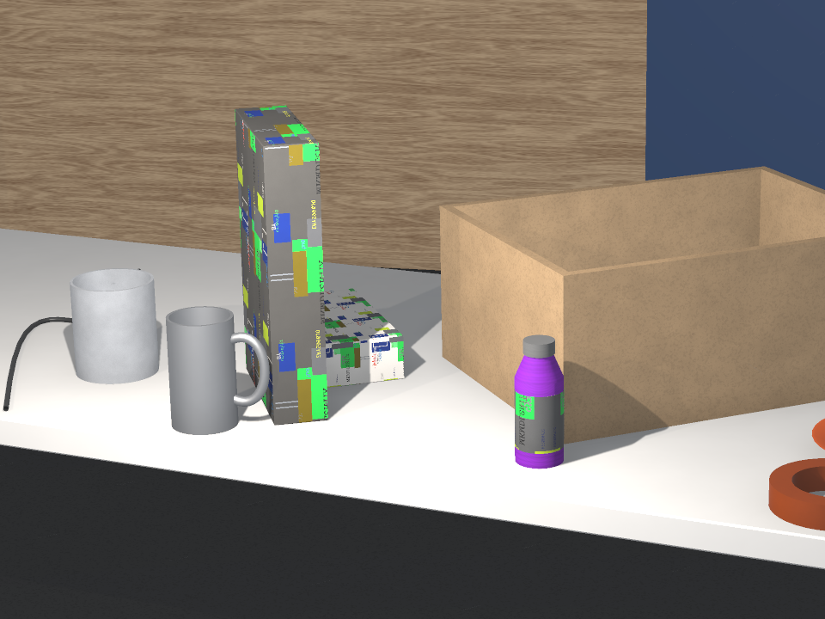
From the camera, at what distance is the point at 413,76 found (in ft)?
17.27

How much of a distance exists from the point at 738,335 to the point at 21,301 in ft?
3.00

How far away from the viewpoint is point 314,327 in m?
2.17

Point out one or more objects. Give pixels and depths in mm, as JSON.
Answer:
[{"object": "box", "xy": [359, 341], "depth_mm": 2292}, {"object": "mug", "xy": [208, 370], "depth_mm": 2148}]

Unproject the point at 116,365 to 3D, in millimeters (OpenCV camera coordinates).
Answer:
(-313, 60, 2316)

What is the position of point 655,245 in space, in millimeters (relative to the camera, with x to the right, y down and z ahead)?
(271, -71, 2441)

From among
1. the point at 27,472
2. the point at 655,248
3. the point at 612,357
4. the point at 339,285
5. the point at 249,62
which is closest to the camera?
the point at 612,357

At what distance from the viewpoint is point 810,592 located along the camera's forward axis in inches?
139.50

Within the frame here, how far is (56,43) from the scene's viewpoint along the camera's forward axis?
17.940 ft

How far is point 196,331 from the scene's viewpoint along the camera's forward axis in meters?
2.13

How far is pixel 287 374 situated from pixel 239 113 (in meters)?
0.28

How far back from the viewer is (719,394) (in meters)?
2.18

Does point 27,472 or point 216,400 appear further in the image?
point 27,472

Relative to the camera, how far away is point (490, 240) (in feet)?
7.29

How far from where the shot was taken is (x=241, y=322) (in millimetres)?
2522

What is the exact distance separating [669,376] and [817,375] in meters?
0.17

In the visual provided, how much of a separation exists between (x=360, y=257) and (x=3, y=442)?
322.6cm

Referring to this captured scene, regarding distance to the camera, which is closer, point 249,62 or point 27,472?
point 27,472
